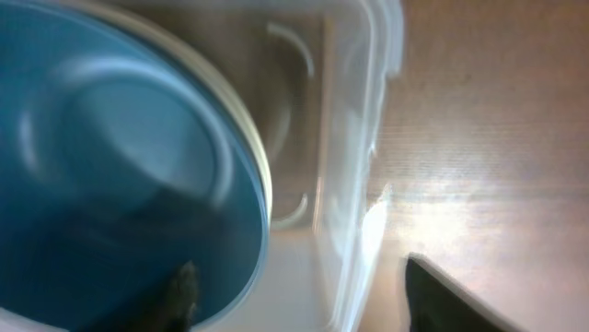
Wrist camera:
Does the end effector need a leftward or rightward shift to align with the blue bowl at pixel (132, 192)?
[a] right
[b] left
[b]
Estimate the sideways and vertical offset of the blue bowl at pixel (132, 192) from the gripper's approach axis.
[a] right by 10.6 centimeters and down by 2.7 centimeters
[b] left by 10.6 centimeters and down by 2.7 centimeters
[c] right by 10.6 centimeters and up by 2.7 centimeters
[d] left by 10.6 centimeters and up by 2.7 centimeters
[b]
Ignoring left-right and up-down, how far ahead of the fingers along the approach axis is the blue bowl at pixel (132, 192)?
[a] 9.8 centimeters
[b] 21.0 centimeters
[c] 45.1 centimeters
[a]
